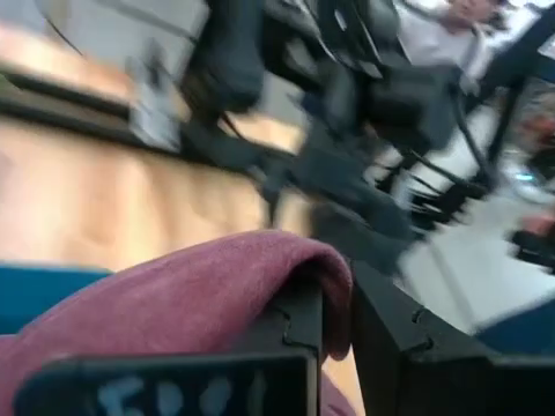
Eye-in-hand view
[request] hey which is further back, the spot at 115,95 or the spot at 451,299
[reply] the spot at 451,299
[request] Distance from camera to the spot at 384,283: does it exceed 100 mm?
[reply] no
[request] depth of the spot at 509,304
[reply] 2003 mm
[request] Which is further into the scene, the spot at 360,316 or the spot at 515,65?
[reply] the spot at 515,65
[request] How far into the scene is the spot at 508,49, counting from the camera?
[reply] 532 mm
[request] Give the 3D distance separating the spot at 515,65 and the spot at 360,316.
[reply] 613 mm
